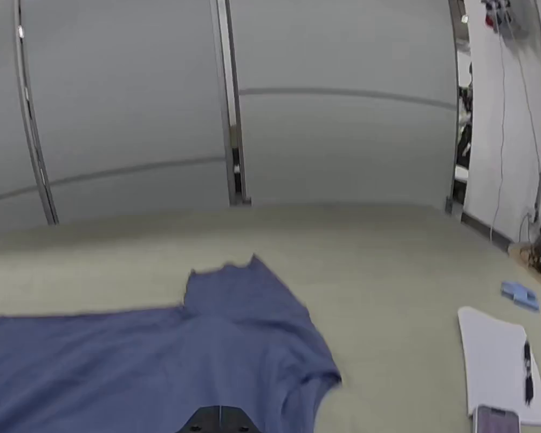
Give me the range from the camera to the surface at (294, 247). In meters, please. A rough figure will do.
0.73 meters
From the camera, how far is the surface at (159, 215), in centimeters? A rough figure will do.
102 centimeters
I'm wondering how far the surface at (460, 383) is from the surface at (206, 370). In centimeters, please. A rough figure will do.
36 centimeters
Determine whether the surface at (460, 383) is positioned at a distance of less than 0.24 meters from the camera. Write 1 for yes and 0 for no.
0
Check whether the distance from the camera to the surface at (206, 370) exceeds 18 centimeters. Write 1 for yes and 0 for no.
1
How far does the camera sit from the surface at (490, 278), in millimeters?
604 millimeters
